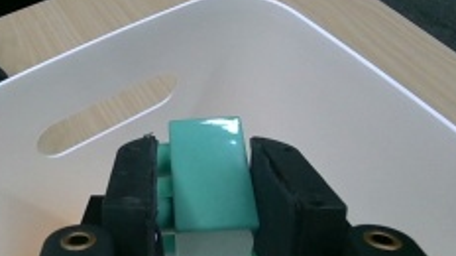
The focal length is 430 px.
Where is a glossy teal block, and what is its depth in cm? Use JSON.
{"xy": [215, 207], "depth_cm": 9.4}
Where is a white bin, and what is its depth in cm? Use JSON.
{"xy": [254, 65], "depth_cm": 23.5}
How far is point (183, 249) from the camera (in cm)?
9.7
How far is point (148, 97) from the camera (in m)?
0.370
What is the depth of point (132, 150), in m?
0.096
